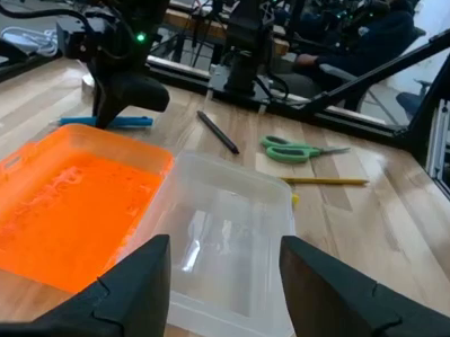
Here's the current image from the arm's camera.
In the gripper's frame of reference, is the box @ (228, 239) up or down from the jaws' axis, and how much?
4.5in down
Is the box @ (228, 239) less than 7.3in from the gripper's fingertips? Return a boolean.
false
